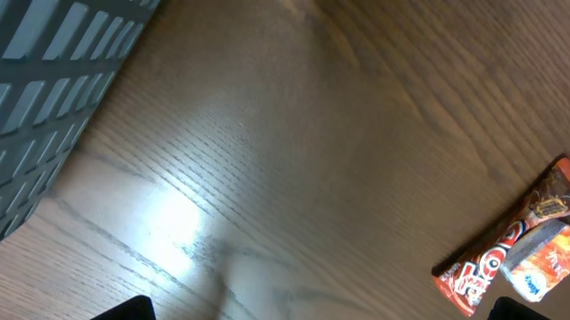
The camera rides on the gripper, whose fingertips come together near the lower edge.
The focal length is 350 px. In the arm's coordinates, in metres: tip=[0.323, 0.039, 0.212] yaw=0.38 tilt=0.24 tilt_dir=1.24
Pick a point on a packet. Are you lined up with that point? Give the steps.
Packet: pixel (559, 197)
Where the gripper would land: (279, 163)
Offset right in the picture ~ 0.256 m
Offset up in the picture ~ -0.030 m
Picture right, in the arm's axes = (cos(yaw), sin(yaw)) = (cos(0.38), sin(0.38)) = (0.929, 0.371)
Picture up, in the arm's axes = (-sin(yaw), cos(yaw)) = (-0.371, 0.929)
Move = offset right * picture right + offset up * picture up = 0.256 * (0.929, 0.371) + (-0.030) * (-0.371, 0.929) = (0.249, 0.067) m
Goal = tip + move = (0.323, 0.039) + (0.249, 0.067) = (0.572, 0.106) m
Distance to move = sqrt(0.249**2 + 0.067**2) = 0.258 m
Lined up (within 0.02 m)? 0.258 >= 0.02, so no
